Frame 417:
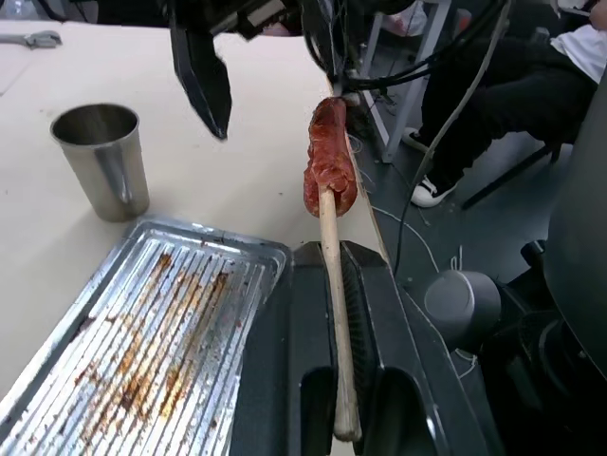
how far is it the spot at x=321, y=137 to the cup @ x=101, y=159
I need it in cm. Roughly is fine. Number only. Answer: 23
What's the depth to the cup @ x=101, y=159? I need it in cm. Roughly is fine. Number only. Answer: 30
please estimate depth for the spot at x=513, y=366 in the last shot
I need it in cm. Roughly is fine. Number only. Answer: 39
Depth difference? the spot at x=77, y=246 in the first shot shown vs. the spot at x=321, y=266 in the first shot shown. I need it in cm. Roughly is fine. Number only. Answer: 25
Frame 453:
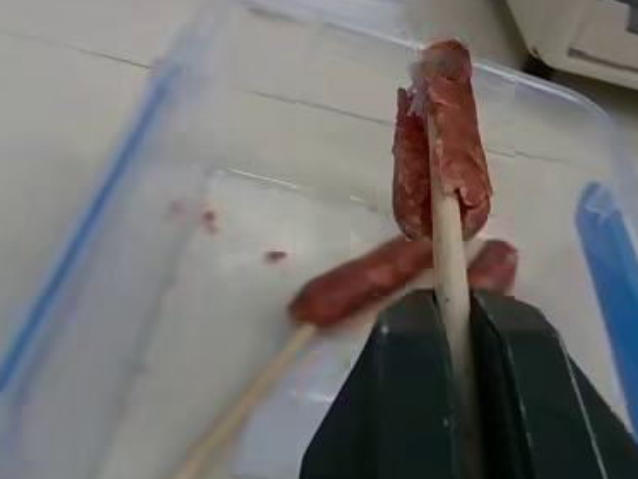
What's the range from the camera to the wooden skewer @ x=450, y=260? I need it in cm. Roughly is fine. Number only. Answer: 10
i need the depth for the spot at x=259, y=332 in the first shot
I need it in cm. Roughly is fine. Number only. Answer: 7
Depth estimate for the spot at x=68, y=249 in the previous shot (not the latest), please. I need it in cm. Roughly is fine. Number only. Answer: 32
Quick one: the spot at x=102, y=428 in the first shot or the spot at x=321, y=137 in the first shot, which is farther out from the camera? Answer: spot at x=102, y=428 in the first shot
